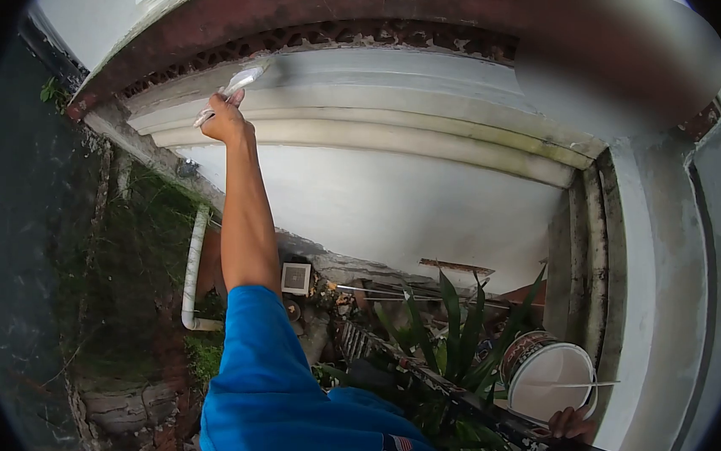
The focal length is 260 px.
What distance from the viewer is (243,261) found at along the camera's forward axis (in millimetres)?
326

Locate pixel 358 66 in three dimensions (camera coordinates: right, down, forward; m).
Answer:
(-0.004, -0.326, 0.463)

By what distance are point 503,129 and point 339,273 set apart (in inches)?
95.33

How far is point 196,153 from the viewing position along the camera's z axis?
108.4 cm

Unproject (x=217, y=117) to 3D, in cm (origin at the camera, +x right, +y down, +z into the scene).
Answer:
(-23.1, -17.8, 35.1)

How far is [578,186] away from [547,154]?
0.16 metres

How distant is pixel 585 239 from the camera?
476 millimetres

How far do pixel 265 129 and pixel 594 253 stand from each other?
963 millimetres

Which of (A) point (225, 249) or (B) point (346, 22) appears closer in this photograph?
(A) point (225, 249)

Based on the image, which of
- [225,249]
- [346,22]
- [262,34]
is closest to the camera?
[225,249]

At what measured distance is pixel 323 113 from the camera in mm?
614

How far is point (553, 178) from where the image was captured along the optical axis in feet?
1.89

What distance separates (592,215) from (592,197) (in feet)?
0.15

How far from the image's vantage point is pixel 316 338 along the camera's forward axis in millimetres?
2774

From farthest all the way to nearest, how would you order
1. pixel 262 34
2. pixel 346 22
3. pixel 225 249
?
pixel 262 34
pixel 346 22
pixel 225 249

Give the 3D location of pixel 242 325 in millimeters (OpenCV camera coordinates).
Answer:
(-128, 107, 245)

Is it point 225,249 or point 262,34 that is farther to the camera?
point 262,34

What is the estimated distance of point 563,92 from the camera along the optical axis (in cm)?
36.3

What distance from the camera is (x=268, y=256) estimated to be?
1.157 ft

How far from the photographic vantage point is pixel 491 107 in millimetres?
443

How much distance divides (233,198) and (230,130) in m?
0.12

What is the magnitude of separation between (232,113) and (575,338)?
0.84 meters
